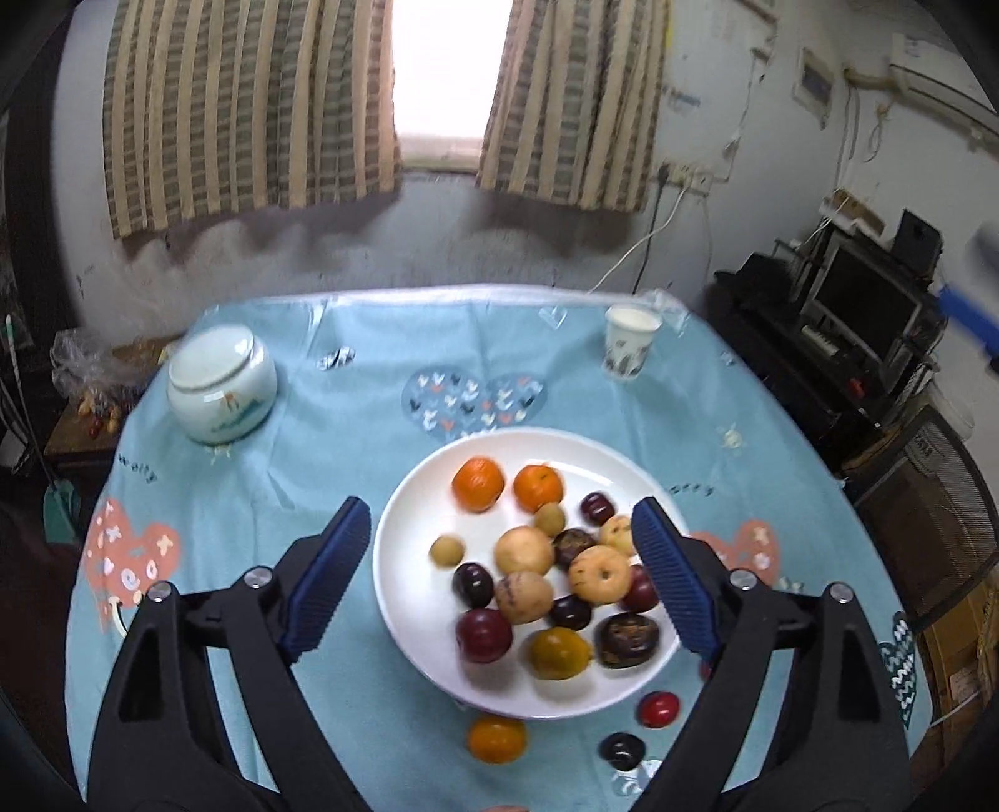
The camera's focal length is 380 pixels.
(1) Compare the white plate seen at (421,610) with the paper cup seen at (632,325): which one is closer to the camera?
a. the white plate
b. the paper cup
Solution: a
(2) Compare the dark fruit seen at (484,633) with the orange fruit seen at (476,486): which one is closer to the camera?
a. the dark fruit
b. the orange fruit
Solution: a
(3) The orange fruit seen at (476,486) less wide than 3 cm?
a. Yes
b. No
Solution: b
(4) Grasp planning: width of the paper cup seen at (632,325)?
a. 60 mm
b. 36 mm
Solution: a
